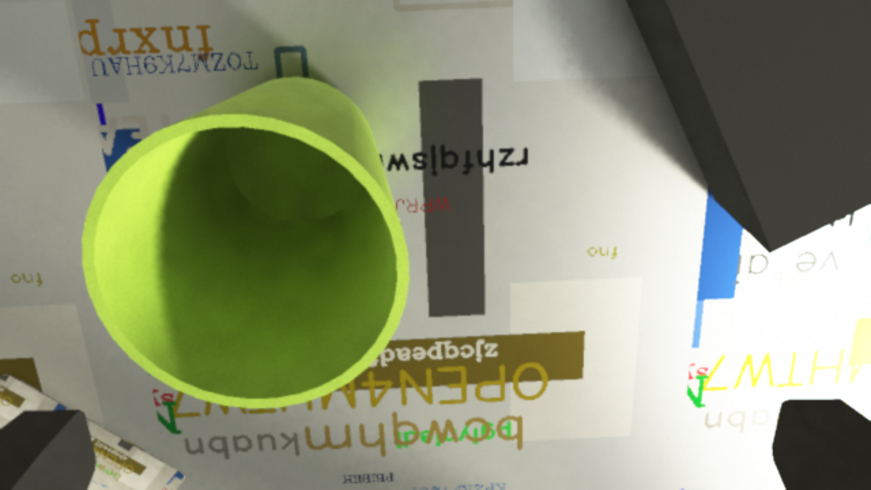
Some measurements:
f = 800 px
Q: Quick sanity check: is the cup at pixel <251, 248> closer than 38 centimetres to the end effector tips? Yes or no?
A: yes
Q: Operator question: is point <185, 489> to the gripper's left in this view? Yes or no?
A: yes
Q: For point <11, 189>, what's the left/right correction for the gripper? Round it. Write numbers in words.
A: fifteen centimetres left
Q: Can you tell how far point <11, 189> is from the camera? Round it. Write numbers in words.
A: twenty-nine centimetres
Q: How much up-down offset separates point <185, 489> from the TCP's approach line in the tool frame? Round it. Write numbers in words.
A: nineteen centimetres down
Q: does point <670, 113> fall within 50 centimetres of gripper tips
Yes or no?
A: yes
